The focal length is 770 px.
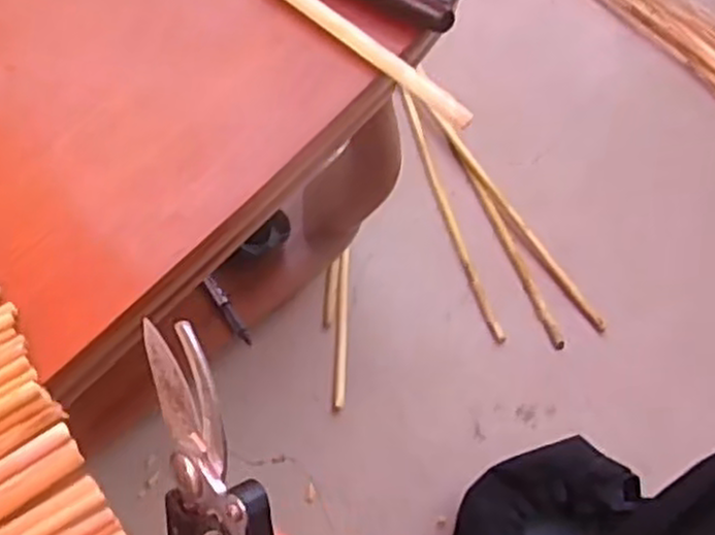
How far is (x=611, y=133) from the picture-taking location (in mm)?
965

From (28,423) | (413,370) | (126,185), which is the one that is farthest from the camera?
(413,370)

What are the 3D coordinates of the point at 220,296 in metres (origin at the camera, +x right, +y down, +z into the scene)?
(-0.119, 0.025, 0.649)

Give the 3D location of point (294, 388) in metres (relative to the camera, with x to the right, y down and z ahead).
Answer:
(-0.064, 0.119, 0.747)

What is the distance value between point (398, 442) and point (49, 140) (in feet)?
1.54

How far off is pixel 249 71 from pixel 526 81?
59.2cm

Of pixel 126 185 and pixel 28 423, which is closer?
pixel 28 423

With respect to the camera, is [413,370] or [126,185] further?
[413,370]

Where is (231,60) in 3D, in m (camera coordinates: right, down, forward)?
(-0.069, -0.110, 0.412)

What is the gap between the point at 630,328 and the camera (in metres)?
0.86

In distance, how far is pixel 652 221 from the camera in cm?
89.4

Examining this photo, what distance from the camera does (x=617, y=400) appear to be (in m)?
0.83

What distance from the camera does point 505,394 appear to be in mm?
787

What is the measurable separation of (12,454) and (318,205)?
1.434ft

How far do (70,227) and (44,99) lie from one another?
8.1 centimetres

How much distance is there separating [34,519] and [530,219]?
0.68m

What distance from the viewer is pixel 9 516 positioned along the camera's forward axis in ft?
0.92

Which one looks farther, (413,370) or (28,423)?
(413,370)

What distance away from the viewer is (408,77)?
0.41 m

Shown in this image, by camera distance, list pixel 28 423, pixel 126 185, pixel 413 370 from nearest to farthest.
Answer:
pixel 28 423, pixel 126 185, pixel 413 370

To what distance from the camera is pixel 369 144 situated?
2.119ft

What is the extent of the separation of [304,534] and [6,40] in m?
0.47

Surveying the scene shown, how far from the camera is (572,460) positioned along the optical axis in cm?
66.9
